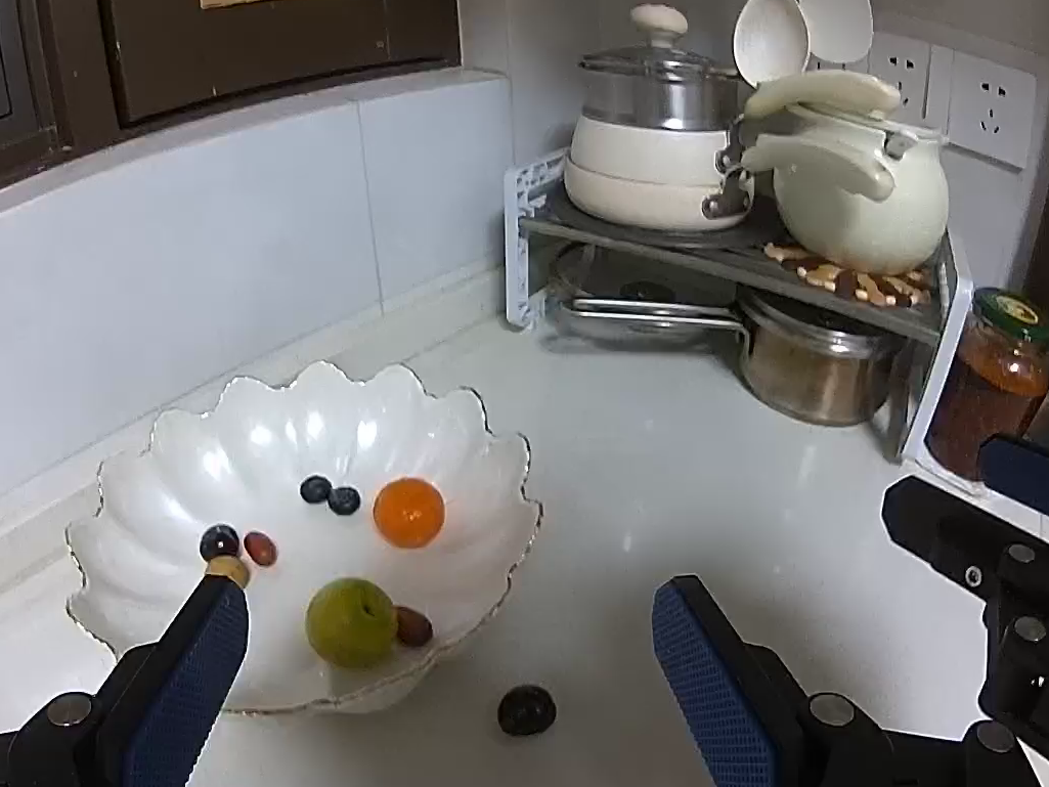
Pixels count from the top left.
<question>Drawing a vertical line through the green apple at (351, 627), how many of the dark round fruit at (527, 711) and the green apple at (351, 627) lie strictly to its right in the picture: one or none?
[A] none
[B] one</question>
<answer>B</answer>
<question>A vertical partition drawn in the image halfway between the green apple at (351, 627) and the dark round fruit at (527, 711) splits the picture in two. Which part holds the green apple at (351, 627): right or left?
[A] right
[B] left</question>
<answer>B</answer>
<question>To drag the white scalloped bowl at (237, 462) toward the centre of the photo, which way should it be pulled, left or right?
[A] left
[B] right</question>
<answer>B</answer>
